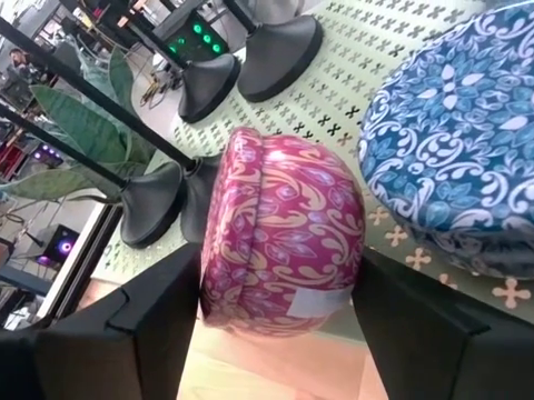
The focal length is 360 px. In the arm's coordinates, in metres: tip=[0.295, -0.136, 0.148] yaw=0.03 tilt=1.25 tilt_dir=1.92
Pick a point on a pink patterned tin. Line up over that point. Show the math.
Pink patterned tin: pixel (279, 233)
Where the gripper would land: (279, 259)
Error right in the picture ≈ 0.017 m
Error up in the picture ≈ -0.012 m (measured parallel to the ground, though from here the point appears above the landing spot)
Picture right, in the arm's axes = (cos(yaw), sin(yaw)) = (cos(0.03), sin(0.03)) = (1.000, 0.030)
Picture up, in the arm's axes = (-sin(yaw), cos(yaw)) = (-0.030, 1.000)
Move = error right × picture right + error up × picture up = 0.017 × (1.000, 0.030) + (-0.012) × (-0.030, 1.000) = (0.017, -0.011) m
Target = tip + move = (0.295, -0.136) + (0.017, -0.011) = (0.312, -0.147) m
Length of the move = √(0.017² + (-0.011)²) = 0.02025 m
Already lined up (within 0.02 m)? 0.02025 ≥ 0.02, so no
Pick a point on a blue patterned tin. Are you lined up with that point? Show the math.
Blue patterned tin: pixel (491, 122)
Where the gripper would land: (279, 259)
Error right in the picture ≈ 0.063 m
Error up in the picture ≈ 0.001 m
Picture right, in the arm's axes = (cos(yaw), sin(yaw)) = (cos(0.03), sin(0.03)) = (1.000, 0.030)
Picture up, in the arm's axes = (-sin(yaw), cos(yaw)) = (-0.030, 1.000)
Move = error right × picture right + error up × picture up = 0.063 × (1.000, 0.030) + 0.001 × (-0.030, 1.000) = (0.063, 0.003) m
Target = tip + move = (0.295, -0.136) + (0.063, 0.003) = (0.358, -0.133) m
Length of the move = √(0.063² + 0.003²) = 0.063 m
Lined up (within 0.02 m)? 0.063 ≥ 0.02, so no
